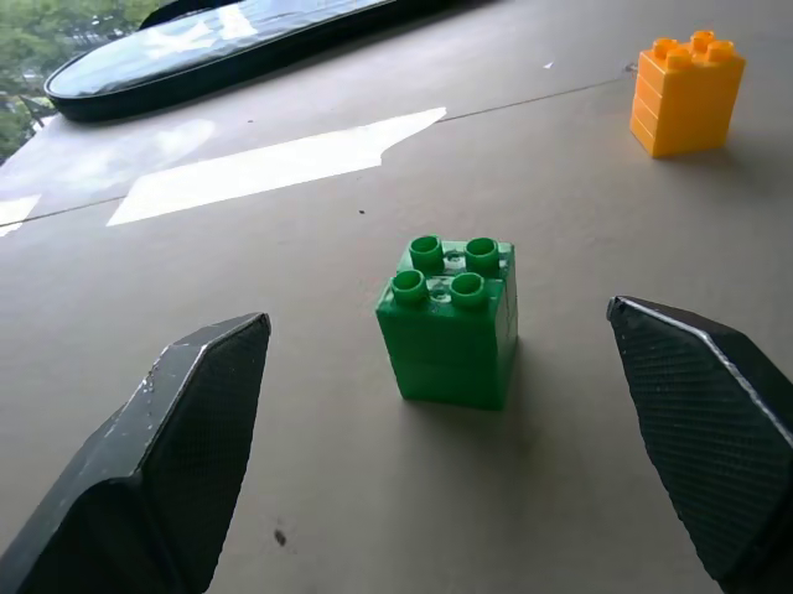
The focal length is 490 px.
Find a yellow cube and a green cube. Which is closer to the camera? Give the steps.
Yellow cube: pixel (687, 81), depth: about 19.6 cm
Green cube: pixel (447, 309), depth: about 11.8 cm
Depths: 11.8 < 19.6
Closer to the camera: green cube
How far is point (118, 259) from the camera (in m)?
0.240
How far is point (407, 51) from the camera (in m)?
0.399
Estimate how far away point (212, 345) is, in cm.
7.8
